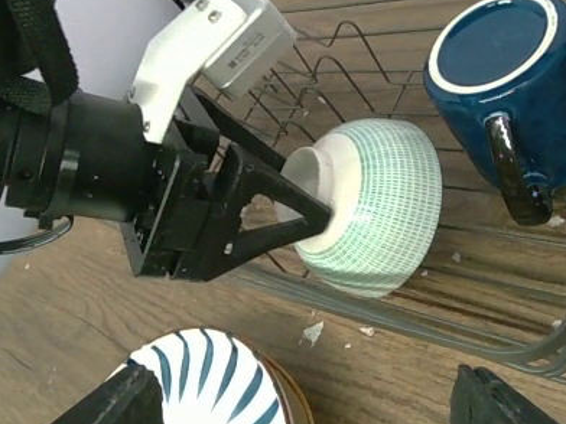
(1) Which direction, right or left, would the mug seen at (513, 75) travel in this view if relocated farther from the gripper on the same side?
Solution: Right
(2) If a hand at the photo's centre reaches for the mug, does it go left or right?
Solution: Right
